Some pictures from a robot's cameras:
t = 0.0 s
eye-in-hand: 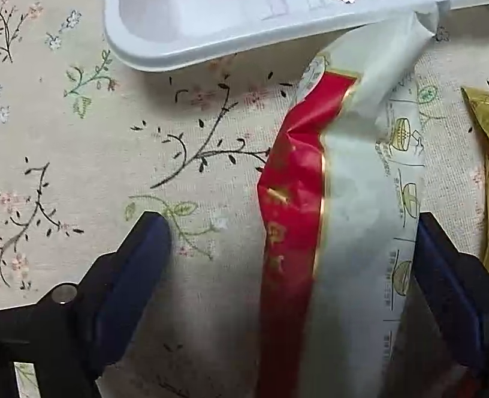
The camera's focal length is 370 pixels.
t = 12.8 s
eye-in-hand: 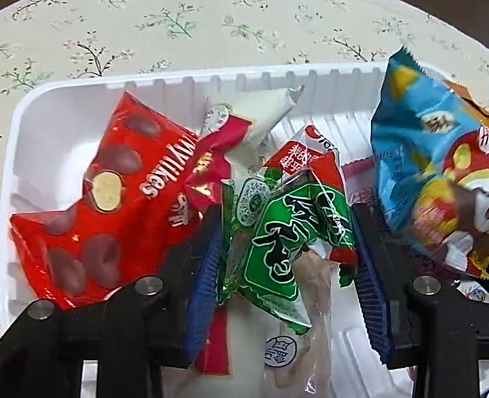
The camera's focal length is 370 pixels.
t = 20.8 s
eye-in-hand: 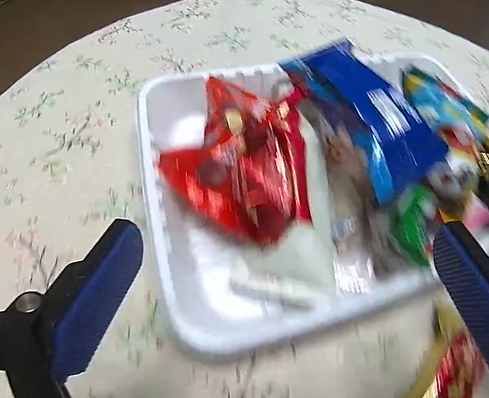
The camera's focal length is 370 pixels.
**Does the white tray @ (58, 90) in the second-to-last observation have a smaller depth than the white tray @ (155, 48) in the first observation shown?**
No.

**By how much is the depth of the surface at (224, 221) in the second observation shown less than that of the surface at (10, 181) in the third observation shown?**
9.9 cm.

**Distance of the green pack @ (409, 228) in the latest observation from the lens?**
Approximately 16.6 cm.

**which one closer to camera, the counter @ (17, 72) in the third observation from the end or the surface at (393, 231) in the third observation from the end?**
The surface at (393, 231) in the third observation from the end.

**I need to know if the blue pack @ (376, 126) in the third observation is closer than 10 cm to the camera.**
No.

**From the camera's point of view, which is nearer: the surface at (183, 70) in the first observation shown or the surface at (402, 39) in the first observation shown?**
The surface at (402, 39) in the first observation shown.

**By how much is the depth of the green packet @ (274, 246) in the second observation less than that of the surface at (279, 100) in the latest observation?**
10.0 cm.

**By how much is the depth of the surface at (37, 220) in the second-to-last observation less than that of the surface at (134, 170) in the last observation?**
11.9 cm.

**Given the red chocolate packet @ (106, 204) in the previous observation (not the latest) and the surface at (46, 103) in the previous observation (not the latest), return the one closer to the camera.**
The red chocolate packet @ (106, 204) in the previous observation (not the latest).

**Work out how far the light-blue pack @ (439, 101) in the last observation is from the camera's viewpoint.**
Approximately 18.7 cm.

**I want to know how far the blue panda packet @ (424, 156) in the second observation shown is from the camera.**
Approximately 12.2 cm.

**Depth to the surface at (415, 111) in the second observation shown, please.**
Approximately 12.8 cm.

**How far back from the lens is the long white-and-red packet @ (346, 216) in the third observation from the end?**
Approximately 9.6 cm.

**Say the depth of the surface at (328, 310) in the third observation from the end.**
Approximately 9.8 cm.

